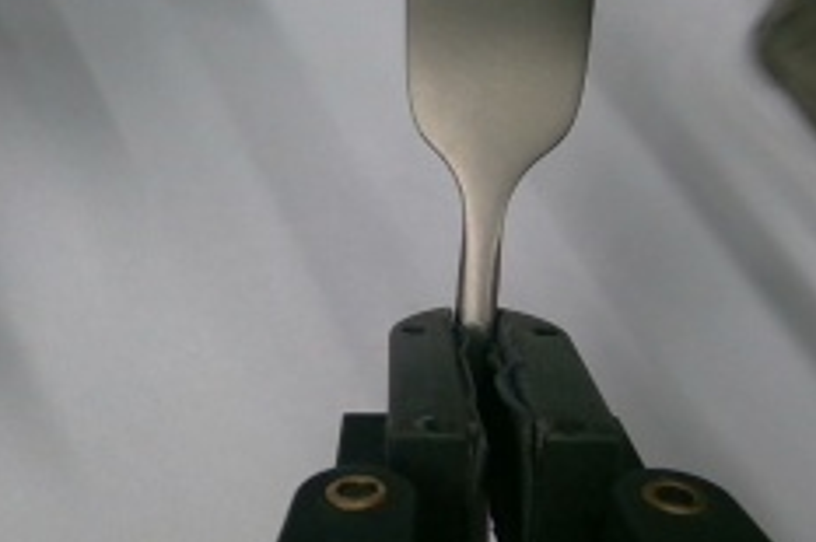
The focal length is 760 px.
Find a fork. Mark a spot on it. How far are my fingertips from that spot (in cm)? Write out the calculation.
Where the fingertips would meet: at (455, 359), depth ≈ 11.2 cm
Fork: at (495, 19), depth ≈ 8.6 cm
Forward = object depth − fingertip depth = 8.6 − 11.2 = -2.6 cm
Right of the fingertips ≈ 0.3 cm
Down from the fingertips ≈ -4.0 cm
Distance = √(forward² + right² + down²) = √((-2.6)² + 0.3² + (-4.0)²) = 4.8 cm
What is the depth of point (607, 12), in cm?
17.3
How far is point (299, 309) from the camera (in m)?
0.164
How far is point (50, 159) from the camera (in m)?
0.181
